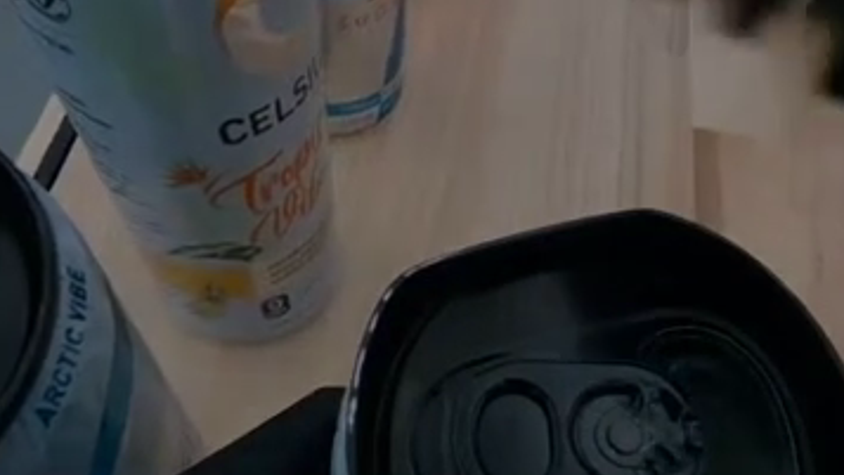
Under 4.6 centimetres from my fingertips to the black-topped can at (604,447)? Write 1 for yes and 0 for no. 1
